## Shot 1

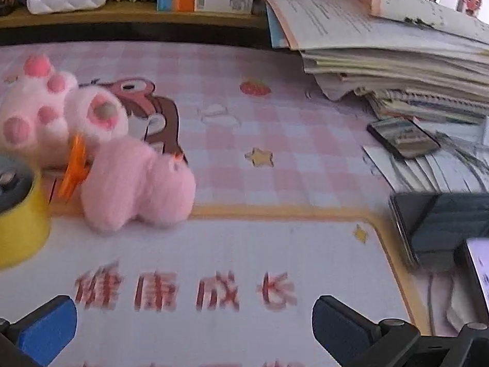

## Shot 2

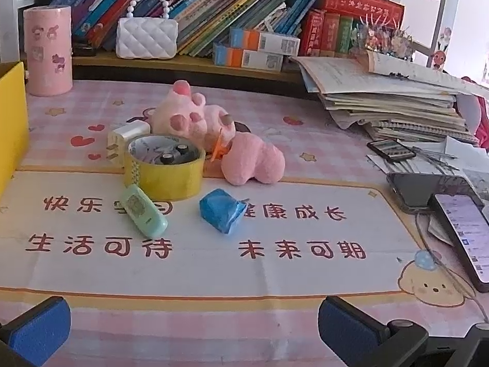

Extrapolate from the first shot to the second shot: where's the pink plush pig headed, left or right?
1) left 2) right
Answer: 2)
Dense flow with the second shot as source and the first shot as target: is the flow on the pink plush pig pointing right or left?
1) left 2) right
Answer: 1)
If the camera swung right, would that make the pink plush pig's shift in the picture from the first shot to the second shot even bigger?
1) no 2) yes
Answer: 1)
